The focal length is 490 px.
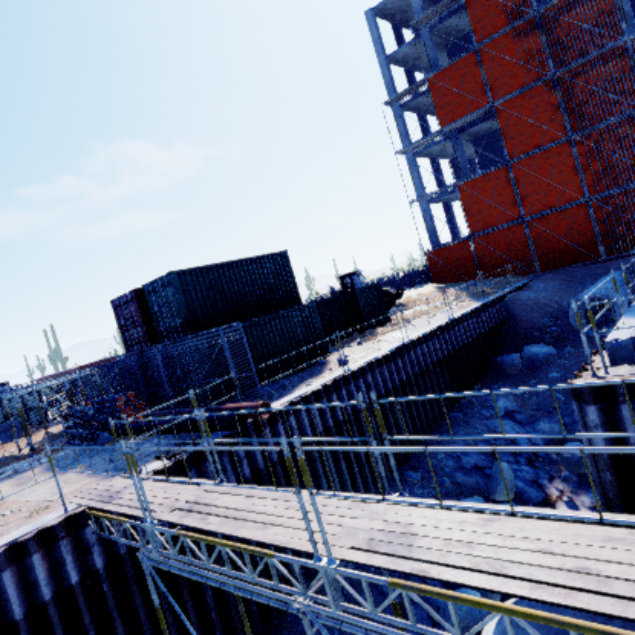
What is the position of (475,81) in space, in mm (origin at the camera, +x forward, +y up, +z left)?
(33254, 16125, -10770)

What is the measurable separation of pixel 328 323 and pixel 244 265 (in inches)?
237

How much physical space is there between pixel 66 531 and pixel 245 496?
4.40m

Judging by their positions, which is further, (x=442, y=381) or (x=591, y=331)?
(x=591, y=331)

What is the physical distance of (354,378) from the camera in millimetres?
16831

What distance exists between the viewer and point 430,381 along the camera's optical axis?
20.2 m

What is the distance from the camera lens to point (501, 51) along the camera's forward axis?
31.8 meters

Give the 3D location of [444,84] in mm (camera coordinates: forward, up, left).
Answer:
(34557, 16540, -9019)

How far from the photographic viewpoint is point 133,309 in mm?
20766

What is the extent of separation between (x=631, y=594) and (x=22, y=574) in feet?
32.5

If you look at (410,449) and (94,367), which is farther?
(94,367)

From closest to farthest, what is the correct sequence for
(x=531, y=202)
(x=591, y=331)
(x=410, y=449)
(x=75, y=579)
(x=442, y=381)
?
(x=410, y=449) → (x=75, y=579) → (x=442, y=381) → (x=591, y=331) → (x=531, y=202)

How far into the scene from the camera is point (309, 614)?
5569mm

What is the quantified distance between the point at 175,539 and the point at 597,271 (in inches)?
1067

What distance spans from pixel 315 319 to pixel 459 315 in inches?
276

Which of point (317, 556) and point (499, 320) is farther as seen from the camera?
point (499, 320)

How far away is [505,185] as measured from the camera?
1320 inches

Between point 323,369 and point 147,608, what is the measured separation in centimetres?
1005

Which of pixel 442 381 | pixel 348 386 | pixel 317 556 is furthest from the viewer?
pixel 442 381

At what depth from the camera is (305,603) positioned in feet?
18.5

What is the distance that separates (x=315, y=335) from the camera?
21060 millimetres

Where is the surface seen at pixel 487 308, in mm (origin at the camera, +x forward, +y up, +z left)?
(25244, 488, -8751)

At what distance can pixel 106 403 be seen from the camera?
18380mm
